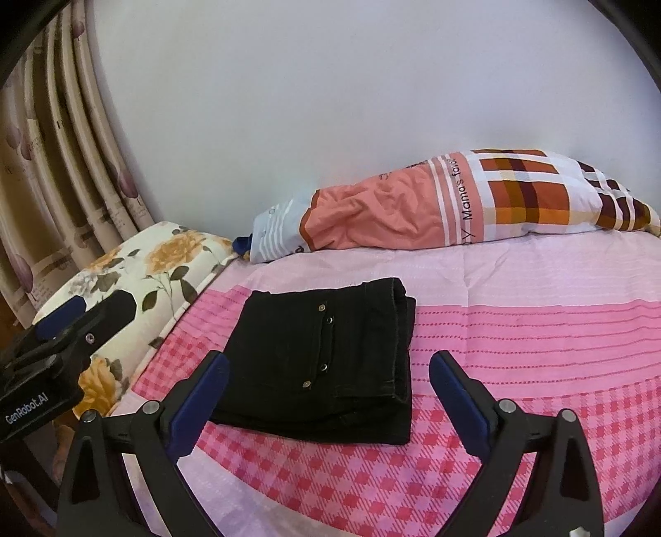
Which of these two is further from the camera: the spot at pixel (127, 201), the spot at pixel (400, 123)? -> the spot at pixel (127, 201)
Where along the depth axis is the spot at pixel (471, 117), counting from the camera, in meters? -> 0.386 m
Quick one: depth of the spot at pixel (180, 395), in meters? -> 0.072 m
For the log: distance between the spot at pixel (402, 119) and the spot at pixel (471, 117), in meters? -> 0.151 m
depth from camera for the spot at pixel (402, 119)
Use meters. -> 0.443 m
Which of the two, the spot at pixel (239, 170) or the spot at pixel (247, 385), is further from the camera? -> the spot at pixel (239, 170)
